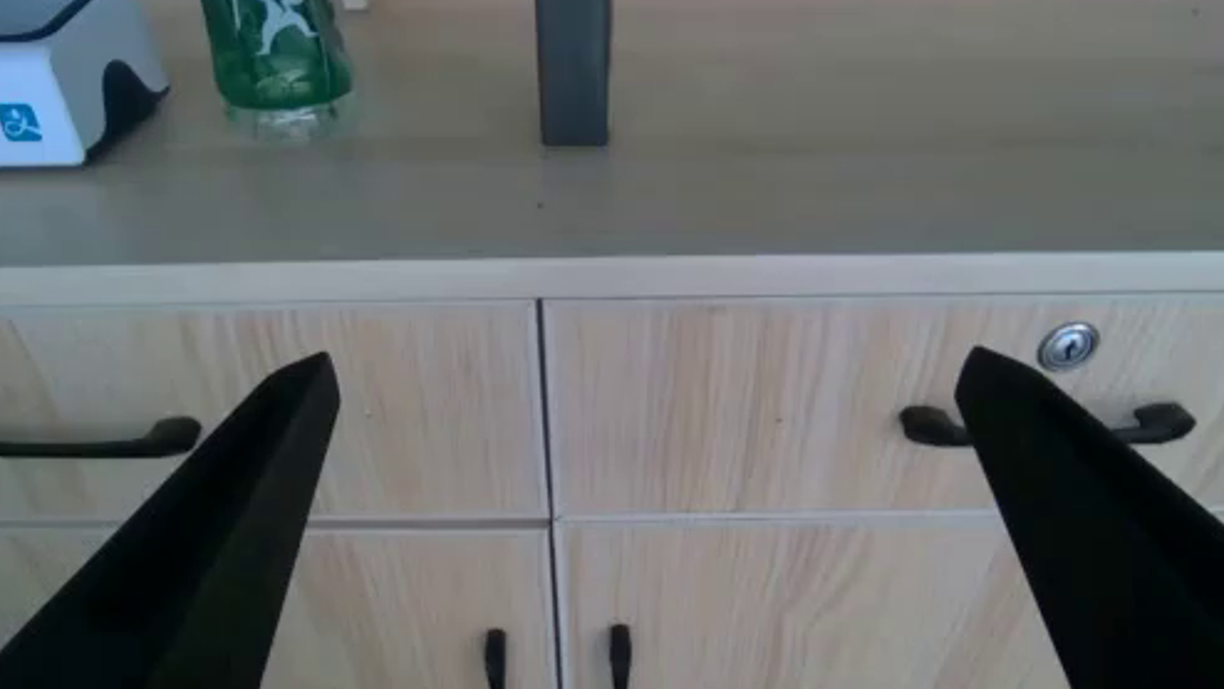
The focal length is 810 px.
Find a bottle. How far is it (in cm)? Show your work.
Location: (281, 60)
Endpoints: (213, 58), (338, 34)
Span in the image = √((338 - 213)² + (58 - 34)²) = 127 px
Physical span ≈ 5.8 cm
Distance = focal length · physical span / span in the image = 810 · 5.8 / 127 = 37.0 cm
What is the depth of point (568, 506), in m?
0.35
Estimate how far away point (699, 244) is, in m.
0.30
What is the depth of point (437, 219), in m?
0.32
